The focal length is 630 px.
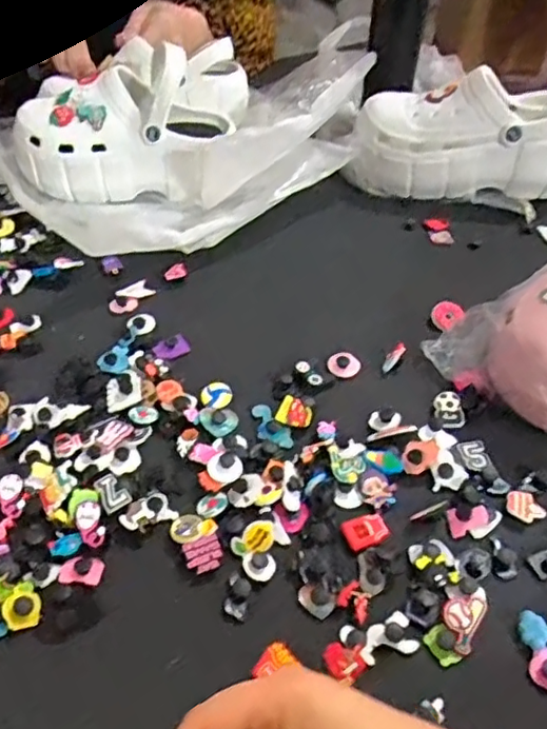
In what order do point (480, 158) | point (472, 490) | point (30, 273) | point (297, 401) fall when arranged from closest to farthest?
point (472, 490)
point (297, 401)
point (30, 273)
point (480, 158)

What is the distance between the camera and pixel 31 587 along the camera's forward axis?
0.388 m

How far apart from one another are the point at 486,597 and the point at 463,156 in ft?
1.535

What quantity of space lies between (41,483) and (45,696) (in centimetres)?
14.6

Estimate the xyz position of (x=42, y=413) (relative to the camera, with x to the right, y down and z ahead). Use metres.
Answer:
(-0.177, 0.038, 0.479)

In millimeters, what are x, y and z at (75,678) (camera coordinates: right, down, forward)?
(-114, 181, 354)

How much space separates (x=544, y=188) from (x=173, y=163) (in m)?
0.398

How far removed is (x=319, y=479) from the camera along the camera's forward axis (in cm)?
43.6

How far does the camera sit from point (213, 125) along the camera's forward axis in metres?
0.683

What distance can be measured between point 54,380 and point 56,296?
10.5 centimetres

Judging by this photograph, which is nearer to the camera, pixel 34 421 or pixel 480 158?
pixel 34 421

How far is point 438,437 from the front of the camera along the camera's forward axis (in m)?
0.480

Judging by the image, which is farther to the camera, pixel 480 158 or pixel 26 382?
pixel 480 158

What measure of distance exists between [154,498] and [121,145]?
15.54 inches

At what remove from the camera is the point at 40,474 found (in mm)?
446

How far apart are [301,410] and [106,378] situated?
0.531 feet

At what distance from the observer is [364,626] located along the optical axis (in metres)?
0.376

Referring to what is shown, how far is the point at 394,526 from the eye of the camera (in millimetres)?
425

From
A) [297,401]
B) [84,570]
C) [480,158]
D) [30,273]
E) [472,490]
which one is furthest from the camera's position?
[480,158]

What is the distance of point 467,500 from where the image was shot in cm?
43.5

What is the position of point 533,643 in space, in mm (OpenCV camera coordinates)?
(155, 166, 369)

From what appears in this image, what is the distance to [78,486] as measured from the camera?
426 millimetres

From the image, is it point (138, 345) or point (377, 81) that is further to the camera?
point (377, 81)
